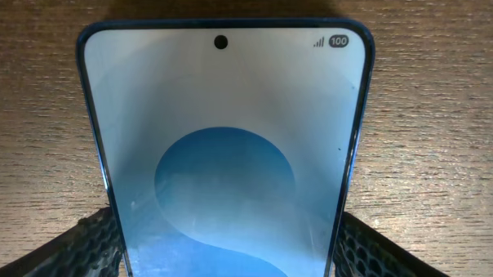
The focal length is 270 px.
Q: Give the sideways, vertical and forward/back distances from the fingertips to the phone seen at [225, 98]. (in cm) Just the number. Positive means right and up and forward.
A: -0.1, 4.9, -0.5
